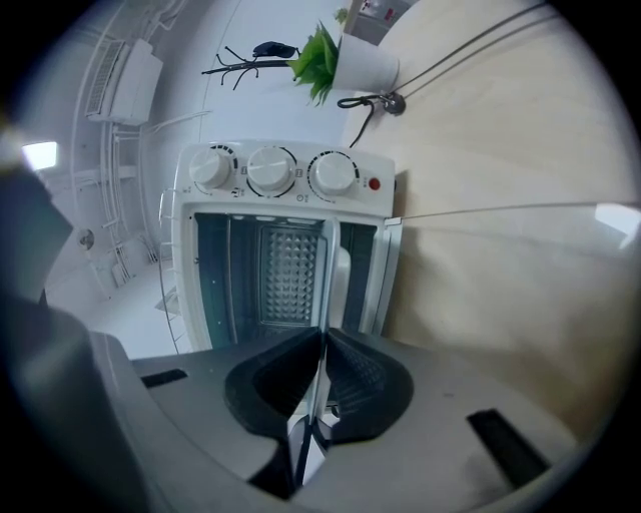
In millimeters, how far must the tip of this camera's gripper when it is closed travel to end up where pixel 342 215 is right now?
109

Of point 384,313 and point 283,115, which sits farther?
point 283,115

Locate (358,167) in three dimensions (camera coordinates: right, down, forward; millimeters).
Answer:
(40, -89, 146)

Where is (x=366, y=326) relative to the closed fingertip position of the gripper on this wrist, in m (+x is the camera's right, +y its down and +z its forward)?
(0.065, 0.042, 0.070)

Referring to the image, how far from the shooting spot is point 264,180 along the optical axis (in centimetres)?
12.3

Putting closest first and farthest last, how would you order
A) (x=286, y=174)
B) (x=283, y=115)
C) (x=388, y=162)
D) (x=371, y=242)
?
1. (x=286, y=174)
2. (x=388, y=162)
3. (x=371, y=242)
4. (x=283, y=115)

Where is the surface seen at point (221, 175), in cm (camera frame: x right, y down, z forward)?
(-9.7, -7.5, 12.4)

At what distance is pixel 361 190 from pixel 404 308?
137 millimetres

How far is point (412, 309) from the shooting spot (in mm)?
138

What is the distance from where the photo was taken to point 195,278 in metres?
0.15

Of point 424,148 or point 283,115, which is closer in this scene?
point 424,148

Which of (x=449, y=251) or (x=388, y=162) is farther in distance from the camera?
(x=388, y=162)

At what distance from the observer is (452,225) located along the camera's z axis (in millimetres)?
102

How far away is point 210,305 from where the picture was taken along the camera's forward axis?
0.18m

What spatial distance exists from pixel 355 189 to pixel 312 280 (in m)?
0.32

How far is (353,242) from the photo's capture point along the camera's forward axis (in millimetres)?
224

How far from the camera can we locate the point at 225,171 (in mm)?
126

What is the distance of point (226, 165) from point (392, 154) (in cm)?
22.6

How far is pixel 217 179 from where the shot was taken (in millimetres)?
123

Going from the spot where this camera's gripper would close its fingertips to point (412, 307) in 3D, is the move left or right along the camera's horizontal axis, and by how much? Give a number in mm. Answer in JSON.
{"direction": "right", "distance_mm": 103}

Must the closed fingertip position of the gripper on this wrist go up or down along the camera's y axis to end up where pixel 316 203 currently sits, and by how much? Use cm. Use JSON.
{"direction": "up", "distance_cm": 10.1}

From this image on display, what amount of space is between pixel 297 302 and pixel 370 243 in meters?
0.32

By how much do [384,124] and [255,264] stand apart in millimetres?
439

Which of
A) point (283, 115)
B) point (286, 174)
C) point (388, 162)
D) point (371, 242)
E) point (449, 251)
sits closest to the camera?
point (449, 251)

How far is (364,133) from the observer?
12.29 inches

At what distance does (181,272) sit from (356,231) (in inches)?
9.36

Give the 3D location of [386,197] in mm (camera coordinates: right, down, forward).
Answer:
(73, -60, 155)
